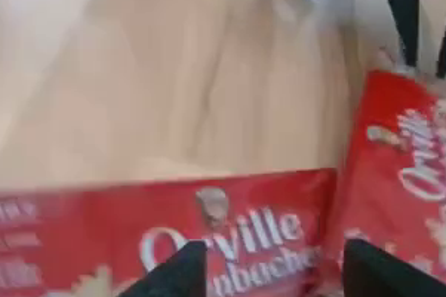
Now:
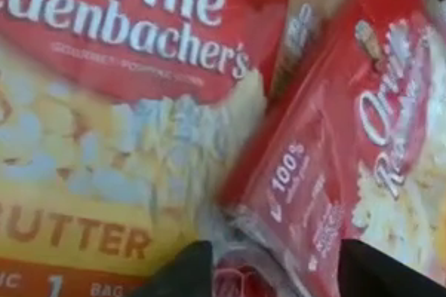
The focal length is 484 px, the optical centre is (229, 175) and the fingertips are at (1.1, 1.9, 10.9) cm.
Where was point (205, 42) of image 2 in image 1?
[300, 251]
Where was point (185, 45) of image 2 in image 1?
[289, 261]
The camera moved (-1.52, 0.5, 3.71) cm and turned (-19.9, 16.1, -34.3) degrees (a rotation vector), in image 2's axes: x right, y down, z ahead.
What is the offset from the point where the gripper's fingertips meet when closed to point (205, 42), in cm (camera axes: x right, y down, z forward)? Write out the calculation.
Same point in image 1: (300, 251)
Lens distortion: small
Without the rotation = (300, 251) rotated by (19.9, -16.1, 34.3) degrees = (164, 77)
Disparity in x = 164 - 205 = -41 px
Pixels from centre = 164 - 229 = -65 px
Depth = (focal length * move right - pixels from centre * move ahead) / disparity = (484 * (-1.52) - (-65) * 3.71) / (-41) = (-735.68 - (-241.15)) / (-41) = -494.53 / (-41) = 12.1 cm
Right of the camera = (x - centre x) * depth / focal length = (205 - 229) * 12.1 / 484 = -0.6 cm
Down from the camera = (y - centre y) * depth / focal length = (42 - 175) * 12.1 / 484 = -3.3 cm
From the fingertips = (right, down, depth) - fingertips = (-0.6, -3.3, 12.1) - (1.1, 1.9, 10.9) = (-1.7, -5.2, 1.2) cm
Between the fingers? no
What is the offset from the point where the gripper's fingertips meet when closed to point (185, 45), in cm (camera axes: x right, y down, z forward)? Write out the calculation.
Same point in image 1: (289, 261)
Lens distortion: small
Without the rotation = (289, 261) rotated by (19.9, -16.1, 34.3) degrees = (149, 79)
Disparity in x = 149 - 185 = -36 px
Pixels from centre = 149 - 229 = -80 px
Depth = (focal length * move right - pixels from centre * move ahead) / disparity = (484 * (-1.52) - (-80) * 3.71) / (-36) = (-735.68 - (-296.8)) / (-36) = -438.88 / (-36) = 12.2 cm
Right of the camera = (x - centre x) * depth / focal length = (185 - 229) * 12.2 / 484 = -1.1 cm
Down from the camera = (y - centre y) * depth / focal length = (45 - 175) * 12.2 / 484 = -3.3 cm
From the fingertips = (right, down, depth) - fingertips = (-1.1, -3.3, 12.2) - (1.1, 1.9, 10.9) = (-2.2, -5.2, 1.3) cm
Between the fingers? no
